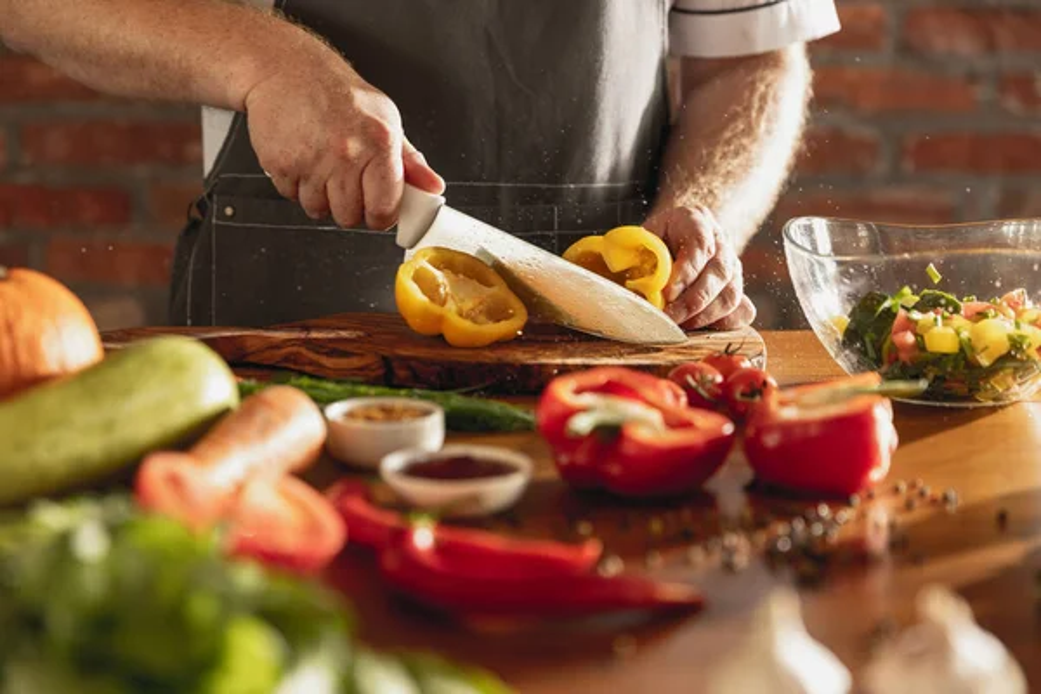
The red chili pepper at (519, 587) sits 0.90 metres from the camera.
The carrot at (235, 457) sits 1.00 metres from the camera.
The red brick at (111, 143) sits 1.95 metres from the camera.
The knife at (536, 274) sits 1.37 metres from the camera.
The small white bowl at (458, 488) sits 1.00 metres from the camera.
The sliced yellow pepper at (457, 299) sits 1.38 metres from the camera.
